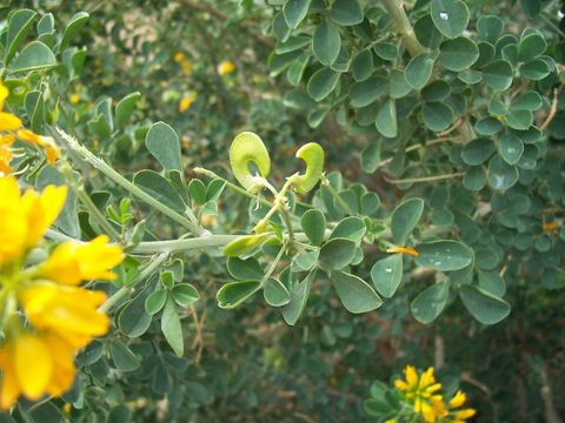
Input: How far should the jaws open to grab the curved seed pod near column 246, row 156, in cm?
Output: 0.9 centimetres.
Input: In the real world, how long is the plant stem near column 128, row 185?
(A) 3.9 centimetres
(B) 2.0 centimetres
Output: A
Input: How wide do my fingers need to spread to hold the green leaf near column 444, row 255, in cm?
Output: 0.8 centimetres.
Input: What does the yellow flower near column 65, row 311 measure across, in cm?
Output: 0.9 centimetres.
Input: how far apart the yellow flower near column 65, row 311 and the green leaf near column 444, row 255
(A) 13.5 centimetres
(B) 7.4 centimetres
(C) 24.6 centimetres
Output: A
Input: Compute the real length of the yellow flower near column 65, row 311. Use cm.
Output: 1.6 centimetres.
